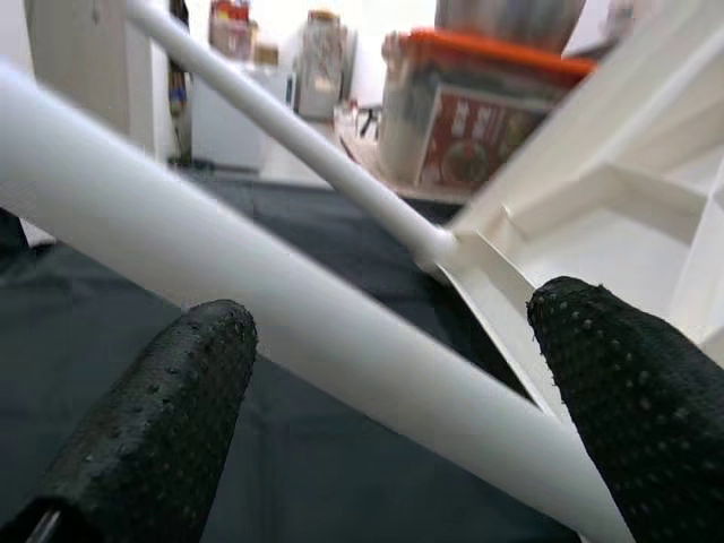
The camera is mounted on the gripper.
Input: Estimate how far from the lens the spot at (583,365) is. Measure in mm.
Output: approximately 82 millimetres
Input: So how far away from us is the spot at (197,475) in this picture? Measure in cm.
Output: approximately 6.9 centimetres
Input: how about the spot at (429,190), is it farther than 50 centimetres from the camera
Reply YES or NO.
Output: YES
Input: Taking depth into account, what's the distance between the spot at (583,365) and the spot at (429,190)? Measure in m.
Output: approximately 0.858 metres
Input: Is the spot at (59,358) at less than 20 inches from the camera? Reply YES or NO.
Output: YES
